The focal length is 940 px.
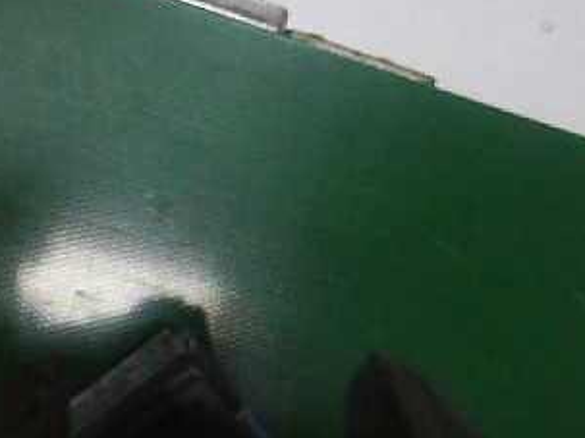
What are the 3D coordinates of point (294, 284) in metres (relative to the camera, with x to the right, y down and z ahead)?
(0.000, 0.012, 0.177)

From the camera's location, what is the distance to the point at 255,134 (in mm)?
175

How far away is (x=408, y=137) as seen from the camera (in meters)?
0.18

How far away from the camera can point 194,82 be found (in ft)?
0.56

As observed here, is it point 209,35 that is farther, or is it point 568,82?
point 568,82

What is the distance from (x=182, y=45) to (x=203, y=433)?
0.228 feet

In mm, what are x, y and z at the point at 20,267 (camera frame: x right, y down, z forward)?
(-47, 8, 161)

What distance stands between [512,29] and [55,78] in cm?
15.2

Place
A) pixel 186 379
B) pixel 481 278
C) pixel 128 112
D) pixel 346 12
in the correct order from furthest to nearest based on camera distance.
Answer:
pixel 346 12 → pixel 481 278 → pixel 128 112 → pixel 186 379

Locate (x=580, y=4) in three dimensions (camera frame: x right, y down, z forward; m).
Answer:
(0.081, -0.061, 0.279)

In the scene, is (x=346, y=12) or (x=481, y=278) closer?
(x=481, y=278)

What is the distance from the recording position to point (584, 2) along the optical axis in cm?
28.0

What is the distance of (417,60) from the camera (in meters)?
0.26

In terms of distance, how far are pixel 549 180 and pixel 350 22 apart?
85mm

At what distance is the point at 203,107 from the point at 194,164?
1.1 centimetres

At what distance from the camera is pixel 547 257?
0.19m

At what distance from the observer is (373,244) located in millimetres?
182

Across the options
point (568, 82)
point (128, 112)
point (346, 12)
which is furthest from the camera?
point (568, 82)

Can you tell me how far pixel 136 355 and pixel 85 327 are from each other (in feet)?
0.05

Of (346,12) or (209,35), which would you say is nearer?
(209,35)

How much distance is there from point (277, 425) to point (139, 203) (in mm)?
48

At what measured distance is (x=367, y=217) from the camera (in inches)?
7.16

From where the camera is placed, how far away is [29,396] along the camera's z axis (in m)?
0.11
